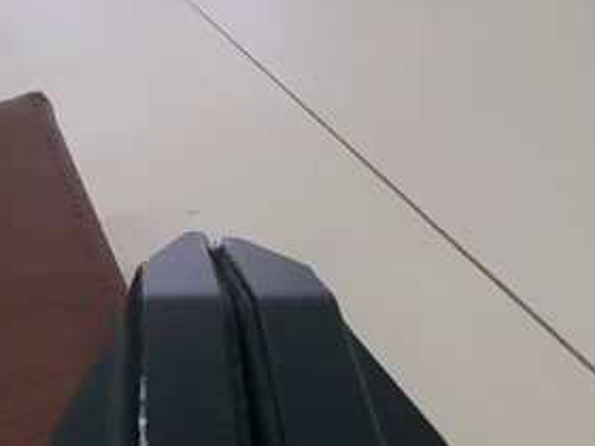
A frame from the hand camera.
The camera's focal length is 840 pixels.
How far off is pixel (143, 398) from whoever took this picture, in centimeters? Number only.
6.4
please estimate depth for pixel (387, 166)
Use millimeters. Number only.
356
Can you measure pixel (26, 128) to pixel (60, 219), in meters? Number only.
0.055
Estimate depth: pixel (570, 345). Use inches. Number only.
10.7
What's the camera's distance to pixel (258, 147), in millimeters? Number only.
379
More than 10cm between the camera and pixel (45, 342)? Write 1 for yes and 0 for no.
1
